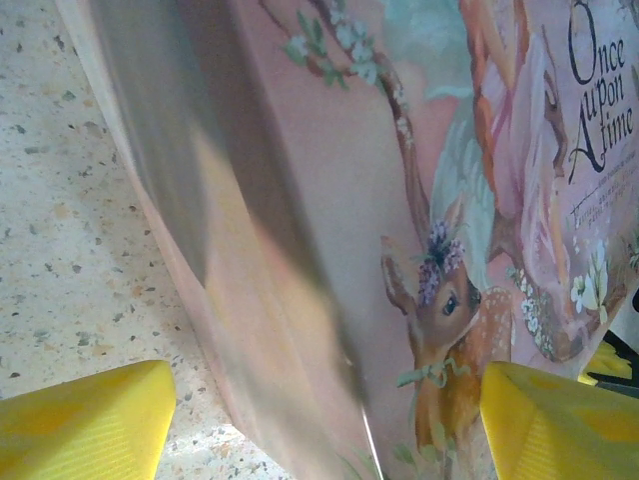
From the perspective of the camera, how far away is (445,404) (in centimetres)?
8.0

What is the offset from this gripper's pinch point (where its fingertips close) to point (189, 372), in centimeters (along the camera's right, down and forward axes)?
(-4.6, 1.2, 4.1)

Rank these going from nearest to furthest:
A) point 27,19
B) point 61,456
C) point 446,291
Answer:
point 61,456, point 446,291, point 27,19

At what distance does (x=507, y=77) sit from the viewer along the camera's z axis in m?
0.091

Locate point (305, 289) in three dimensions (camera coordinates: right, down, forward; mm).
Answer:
(-2, 8, 63)

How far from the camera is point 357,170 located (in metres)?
0.062

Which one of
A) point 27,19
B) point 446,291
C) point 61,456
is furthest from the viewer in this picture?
point 27,19

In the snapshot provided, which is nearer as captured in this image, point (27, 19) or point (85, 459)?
point (85, 459)

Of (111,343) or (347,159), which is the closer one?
(347,159)

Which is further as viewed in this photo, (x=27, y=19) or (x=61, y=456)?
(x=27, y=19)

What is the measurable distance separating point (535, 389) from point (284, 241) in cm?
5.7

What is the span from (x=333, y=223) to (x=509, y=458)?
63 mm

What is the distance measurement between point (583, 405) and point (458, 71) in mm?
67

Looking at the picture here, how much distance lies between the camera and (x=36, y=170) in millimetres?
105

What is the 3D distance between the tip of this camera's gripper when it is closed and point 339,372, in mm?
30

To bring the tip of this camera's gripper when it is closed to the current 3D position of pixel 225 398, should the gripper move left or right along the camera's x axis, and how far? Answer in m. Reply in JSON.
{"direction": "left", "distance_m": 0.035}

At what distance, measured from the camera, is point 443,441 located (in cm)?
8.1

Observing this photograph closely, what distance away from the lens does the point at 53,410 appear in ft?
0.228

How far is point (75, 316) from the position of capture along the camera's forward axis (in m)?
0.112

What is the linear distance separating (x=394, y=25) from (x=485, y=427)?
88 mm

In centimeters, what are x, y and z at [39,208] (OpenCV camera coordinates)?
(-7.7, -0.8, 10.5)

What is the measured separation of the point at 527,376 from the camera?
0.261 ft

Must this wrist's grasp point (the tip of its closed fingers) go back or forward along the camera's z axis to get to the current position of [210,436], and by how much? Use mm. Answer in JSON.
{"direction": "forward", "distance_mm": 46}

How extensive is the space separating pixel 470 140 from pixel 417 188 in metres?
0.021

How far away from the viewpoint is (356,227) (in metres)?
0.062

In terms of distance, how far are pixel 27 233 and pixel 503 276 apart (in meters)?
0.125

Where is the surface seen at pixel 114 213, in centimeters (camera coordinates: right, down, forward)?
(-6.2, -0.8, 11.7)
